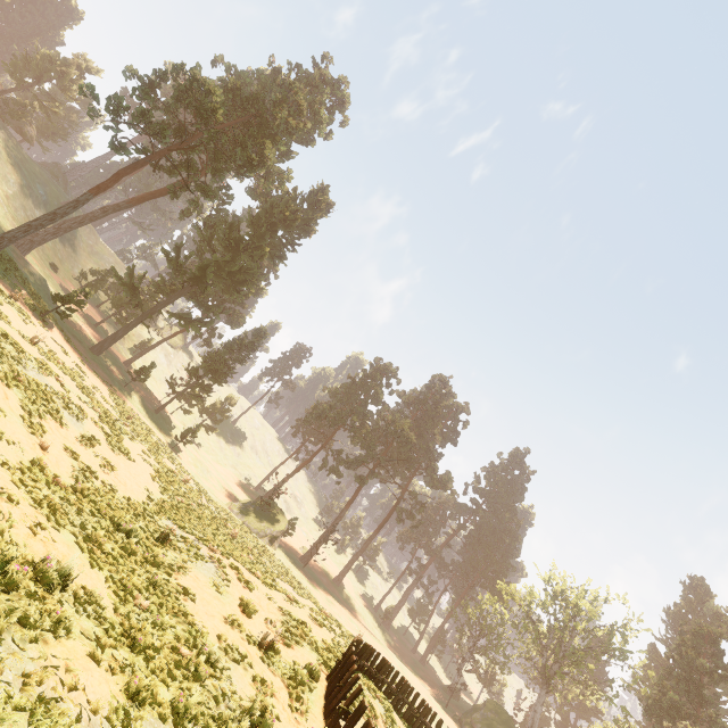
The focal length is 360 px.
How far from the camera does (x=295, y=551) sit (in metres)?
51.9

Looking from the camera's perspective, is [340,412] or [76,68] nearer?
[340,412]

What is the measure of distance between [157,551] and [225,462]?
55682 millimetres

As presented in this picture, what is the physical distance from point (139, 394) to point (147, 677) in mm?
40724

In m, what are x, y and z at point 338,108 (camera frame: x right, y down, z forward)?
(-3.46, -34.51, 49.19)

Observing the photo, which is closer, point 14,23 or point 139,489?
point 139,489

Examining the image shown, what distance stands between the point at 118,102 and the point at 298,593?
34.5 m

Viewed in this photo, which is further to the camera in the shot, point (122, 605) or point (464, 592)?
point (464, 592)

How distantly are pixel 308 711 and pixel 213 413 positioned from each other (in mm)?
50414

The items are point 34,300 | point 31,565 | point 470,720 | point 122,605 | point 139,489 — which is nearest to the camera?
point 31,565

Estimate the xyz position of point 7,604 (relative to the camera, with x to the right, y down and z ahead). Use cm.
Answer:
(-517, 349, 528)

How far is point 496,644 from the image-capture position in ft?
175

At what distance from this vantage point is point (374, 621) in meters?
58.0

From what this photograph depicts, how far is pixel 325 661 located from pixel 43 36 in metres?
121

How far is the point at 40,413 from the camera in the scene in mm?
13602

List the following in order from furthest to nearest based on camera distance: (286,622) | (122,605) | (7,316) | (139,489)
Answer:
(7,316) > (139,489) > (286,622) > (122,605)

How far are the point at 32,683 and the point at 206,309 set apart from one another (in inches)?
1587

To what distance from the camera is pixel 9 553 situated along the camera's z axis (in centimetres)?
559

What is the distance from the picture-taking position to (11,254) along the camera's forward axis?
3022 cm

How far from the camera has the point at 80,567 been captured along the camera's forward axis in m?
7.99

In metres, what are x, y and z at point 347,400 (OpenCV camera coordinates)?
(-2.56, 5.74, 56.53)

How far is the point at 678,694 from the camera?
40.3 m

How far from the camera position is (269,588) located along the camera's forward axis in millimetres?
15945
